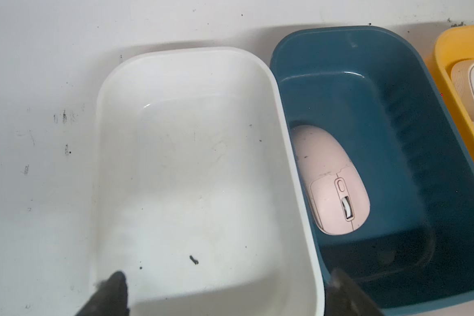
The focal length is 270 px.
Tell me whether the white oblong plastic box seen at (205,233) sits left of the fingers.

yep

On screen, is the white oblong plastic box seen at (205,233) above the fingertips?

Yep.

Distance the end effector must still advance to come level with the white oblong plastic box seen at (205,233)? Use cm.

Estimated 13.0 centimetres.

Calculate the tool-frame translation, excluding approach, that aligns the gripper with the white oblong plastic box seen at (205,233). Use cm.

You'd move 2.0 centimetres to the left and 11.6 centimetres down.

